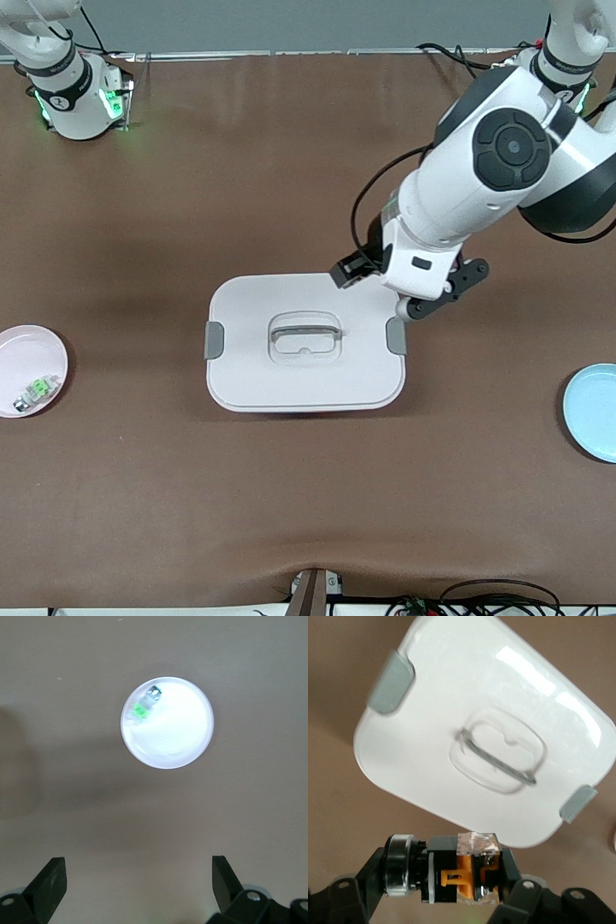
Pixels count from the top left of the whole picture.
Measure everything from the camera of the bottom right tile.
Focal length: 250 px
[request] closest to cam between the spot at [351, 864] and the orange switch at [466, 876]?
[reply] The orange switch at [466, 876] sits closer.
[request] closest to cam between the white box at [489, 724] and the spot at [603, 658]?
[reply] The white box at [489, 724] sits closer.
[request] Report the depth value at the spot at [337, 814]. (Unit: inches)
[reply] Maybe 19.0 inches.
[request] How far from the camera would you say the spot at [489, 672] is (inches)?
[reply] About 10.8 inches.
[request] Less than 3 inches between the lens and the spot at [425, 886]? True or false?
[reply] false
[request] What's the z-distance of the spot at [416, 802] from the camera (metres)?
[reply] About 0.330 metres.
